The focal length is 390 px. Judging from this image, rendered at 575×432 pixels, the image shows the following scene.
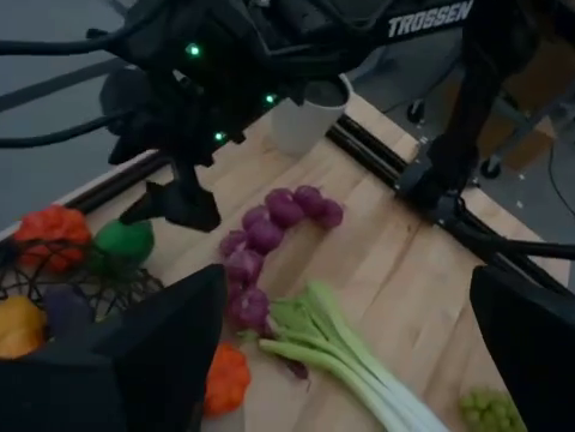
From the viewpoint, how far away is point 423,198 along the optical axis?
0.740 metres

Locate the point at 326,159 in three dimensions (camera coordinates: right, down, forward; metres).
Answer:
(0.078, -0.112, 0.760)

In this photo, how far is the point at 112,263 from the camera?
18.49 inches

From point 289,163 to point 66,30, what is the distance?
176.6 cm

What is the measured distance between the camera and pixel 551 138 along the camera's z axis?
2.197m

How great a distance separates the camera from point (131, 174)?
0.587 metres

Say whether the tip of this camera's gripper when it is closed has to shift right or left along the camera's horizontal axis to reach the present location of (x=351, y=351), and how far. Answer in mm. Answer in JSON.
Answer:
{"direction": "right", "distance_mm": 69}

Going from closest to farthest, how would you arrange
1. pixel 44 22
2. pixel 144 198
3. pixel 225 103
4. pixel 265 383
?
pixel 225 103 < pixel 144 198 < pixel 265 383 < pixel 44 22

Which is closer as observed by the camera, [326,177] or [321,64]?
[321,64]

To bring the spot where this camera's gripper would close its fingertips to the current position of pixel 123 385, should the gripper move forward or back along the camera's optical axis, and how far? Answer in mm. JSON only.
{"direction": "back", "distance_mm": 47}

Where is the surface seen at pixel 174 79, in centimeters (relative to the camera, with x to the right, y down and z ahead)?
(-8.9, -10.9, 31.8)

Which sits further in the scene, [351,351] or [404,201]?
[404,201]

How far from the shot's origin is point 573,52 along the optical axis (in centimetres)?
190.6

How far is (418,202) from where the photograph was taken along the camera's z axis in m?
0.752

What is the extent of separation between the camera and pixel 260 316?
473 millimetres

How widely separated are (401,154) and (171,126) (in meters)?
0.623

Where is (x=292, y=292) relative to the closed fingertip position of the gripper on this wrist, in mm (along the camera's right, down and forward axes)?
(-11, 92, 467)

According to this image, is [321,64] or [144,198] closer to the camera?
[321,64]

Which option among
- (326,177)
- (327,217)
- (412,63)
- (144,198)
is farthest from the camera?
(412,63)

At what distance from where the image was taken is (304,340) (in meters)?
0.524

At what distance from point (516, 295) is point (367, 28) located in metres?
0.270

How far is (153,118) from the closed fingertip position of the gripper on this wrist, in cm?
26.0

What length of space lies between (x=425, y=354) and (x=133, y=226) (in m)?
0.461

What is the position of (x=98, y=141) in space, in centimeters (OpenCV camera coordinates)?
(-73.0, -29.1, 157.4)

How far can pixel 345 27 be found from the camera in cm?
29.1

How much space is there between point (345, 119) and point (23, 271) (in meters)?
0.620

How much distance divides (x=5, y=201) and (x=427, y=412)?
4.569 ft
